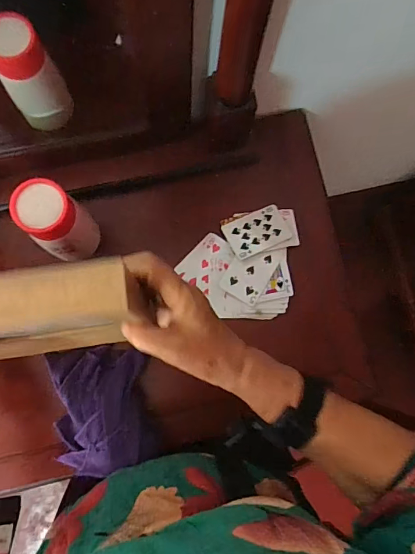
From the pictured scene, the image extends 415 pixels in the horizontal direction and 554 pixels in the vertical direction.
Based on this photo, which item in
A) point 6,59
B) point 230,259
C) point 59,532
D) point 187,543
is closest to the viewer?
point 187,543

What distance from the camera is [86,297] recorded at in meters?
0.256

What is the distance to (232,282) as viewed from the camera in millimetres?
550

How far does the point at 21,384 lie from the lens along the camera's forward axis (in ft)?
1.799

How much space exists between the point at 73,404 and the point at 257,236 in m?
0.322

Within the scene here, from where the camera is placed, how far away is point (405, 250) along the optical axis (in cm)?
103.3

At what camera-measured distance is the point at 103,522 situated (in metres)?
0.384

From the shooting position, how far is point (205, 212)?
0.590 metres

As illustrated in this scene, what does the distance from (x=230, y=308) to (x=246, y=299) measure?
0.080 ft

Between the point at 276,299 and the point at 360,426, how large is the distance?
8.55 inches

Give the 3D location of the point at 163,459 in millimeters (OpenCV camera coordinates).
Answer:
(-49, 200, 446)

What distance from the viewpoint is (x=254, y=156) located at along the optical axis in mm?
566

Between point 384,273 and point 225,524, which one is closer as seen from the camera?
point 225,524

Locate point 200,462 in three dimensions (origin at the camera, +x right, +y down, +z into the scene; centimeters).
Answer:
(-0.7, 20.3, 44.5)

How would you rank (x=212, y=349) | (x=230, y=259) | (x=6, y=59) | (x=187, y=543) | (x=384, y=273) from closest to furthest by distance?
1. (x=187, y=543)
2. (x=212, y=349)
3. (x=6, y=59)
4. (x=230, y=259)
5. (x=384, y=273)

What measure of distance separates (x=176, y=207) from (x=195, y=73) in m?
0.184

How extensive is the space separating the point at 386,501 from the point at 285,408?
0.335 ft

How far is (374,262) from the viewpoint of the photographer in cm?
110.7

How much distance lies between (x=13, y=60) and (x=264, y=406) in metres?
0.456

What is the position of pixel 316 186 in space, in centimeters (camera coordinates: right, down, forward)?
(16.0, -13.3, 59.6)

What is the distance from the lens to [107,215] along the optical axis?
0.585m

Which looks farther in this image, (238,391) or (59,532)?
(59,532)

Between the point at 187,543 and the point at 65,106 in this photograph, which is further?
the point at 65,106
